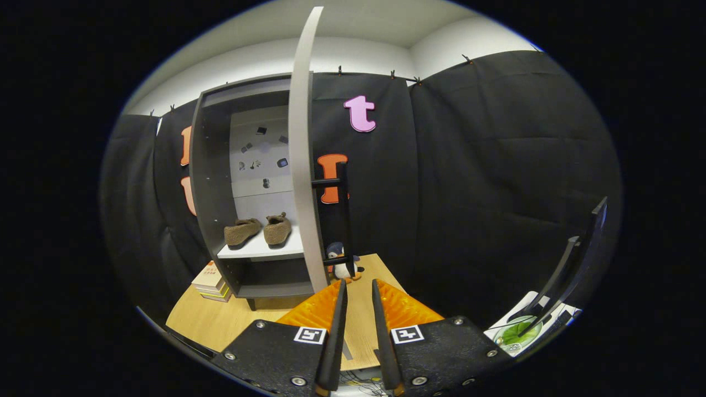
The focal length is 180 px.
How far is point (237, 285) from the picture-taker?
0.50 meters

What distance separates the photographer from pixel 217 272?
60.5 cm

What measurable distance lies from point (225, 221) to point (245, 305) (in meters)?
0.42

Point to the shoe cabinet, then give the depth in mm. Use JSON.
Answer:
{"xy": [211, 182], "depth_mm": 484}

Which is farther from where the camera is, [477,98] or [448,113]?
[448,113]

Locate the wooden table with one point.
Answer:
[219,323]

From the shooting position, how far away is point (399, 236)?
993mm

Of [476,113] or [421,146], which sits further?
[421,146]

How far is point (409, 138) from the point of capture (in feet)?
2.97

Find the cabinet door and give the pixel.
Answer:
[302, 165]

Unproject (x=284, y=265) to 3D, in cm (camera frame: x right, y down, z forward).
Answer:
(-30.0, 32.9, 69.9)

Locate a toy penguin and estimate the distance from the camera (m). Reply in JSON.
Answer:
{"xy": [341, 269], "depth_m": 0.714}

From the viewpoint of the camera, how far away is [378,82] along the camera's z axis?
0.81 meters

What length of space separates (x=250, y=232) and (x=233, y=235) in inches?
3.73

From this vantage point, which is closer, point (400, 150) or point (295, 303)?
point (295, 303)

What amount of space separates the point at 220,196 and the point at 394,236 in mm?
889

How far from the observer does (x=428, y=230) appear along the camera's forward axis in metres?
1.01

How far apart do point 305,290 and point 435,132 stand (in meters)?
1.06

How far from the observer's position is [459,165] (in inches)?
30.33

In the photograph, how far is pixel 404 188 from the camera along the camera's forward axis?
0.95 m

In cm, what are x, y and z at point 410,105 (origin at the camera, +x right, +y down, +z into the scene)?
(31.9, -61.1, 86.9)
